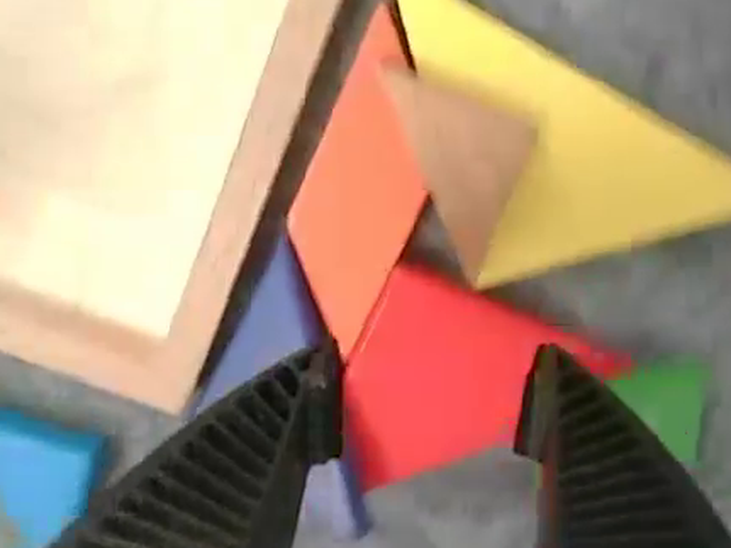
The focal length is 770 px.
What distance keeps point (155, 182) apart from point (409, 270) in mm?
58

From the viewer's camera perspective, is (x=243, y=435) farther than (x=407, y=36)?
No

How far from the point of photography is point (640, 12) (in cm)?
16.1

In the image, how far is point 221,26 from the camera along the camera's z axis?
157 mm

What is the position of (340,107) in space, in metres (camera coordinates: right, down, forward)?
(-0.005, -0.035, 0.159)

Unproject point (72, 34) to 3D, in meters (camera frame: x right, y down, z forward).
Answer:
(-0.061, -0.050, 0.160)

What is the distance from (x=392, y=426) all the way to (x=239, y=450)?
80 millimetres

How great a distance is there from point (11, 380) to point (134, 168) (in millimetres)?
61

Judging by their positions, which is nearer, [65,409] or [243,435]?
[243,435]

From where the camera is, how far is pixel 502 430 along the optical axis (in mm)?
178

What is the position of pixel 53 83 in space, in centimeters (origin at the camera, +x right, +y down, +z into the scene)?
(-6.6, -4.0, 16.3)

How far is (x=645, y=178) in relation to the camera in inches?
6.42

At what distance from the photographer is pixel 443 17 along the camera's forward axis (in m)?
0.15

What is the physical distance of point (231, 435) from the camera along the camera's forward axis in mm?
103

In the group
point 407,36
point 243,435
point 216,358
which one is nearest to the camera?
point 243,435

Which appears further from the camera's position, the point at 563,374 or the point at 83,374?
the point at 83,374

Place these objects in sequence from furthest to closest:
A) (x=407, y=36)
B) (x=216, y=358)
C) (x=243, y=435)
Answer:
(x=216, y=358) > (x=407, y=36) > (x=243, y=435)

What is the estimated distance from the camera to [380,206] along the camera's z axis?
0.16 metres

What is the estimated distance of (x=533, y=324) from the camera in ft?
0.56

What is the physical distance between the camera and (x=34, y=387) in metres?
0.18

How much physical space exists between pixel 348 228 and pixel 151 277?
0.04 m

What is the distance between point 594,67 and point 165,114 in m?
0.09

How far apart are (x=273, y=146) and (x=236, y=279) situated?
0.03 m
